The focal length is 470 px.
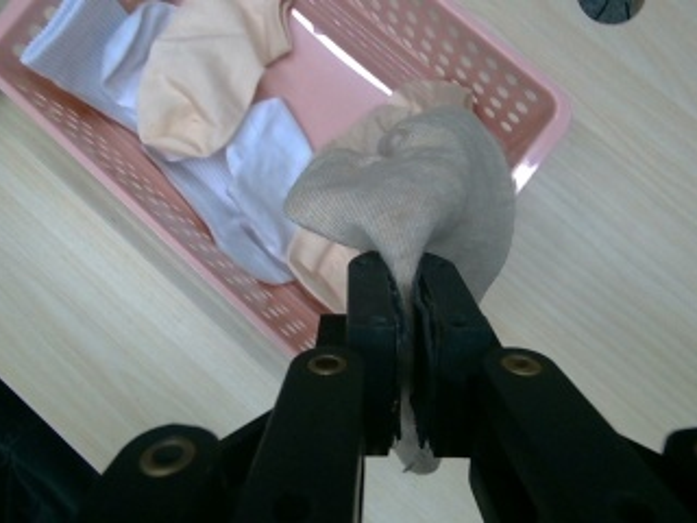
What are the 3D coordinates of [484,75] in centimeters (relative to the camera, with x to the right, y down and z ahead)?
(8.6, -11.7, 29.5)

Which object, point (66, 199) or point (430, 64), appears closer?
point (430, 64)

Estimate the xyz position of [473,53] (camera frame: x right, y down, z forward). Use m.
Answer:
(0.076, -0.126, 0.284)

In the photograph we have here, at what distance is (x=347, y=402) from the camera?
0.065 m

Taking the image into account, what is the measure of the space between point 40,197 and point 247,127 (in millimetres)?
178

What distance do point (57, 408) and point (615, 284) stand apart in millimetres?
424

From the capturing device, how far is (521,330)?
1.111ft

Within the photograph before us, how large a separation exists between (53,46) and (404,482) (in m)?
0.372

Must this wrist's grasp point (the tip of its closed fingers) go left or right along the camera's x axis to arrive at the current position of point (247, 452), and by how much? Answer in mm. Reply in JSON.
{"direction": "left", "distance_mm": 25}

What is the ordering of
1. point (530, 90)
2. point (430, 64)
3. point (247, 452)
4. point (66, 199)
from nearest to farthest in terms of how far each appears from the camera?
1. point (247, 452)
2. point (530, 90)
3. point (430, 64)
4. point (66, 199)

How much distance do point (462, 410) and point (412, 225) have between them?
46mm

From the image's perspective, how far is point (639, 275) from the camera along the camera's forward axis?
0.336 metres

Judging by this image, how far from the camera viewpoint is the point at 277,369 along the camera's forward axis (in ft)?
1.140

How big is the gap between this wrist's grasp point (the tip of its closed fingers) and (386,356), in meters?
0.033

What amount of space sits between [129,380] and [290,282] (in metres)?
0.144

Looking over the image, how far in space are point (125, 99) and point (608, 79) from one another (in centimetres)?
35.9

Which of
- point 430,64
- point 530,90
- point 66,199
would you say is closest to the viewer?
point 530,90

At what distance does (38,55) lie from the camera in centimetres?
29.5

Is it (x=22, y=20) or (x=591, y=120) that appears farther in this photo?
(x=591, y=120)

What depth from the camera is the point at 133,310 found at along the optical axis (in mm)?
358

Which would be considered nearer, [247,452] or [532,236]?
[247,452]

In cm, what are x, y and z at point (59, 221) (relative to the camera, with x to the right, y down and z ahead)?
(-22.3, -3.1, 36.6)

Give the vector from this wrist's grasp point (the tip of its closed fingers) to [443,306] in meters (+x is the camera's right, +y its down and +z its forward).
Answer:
(0.006, -0.001, -0.028)

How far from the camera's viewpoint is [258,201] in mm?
318

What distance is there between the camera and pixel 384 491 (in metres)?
0.336

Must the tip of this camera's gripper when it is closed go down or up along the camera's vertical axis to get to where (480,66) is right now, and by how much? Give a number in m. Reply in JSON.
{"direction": "up", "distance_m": 0.129}

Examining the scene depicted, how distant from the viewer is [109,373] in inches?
14.05
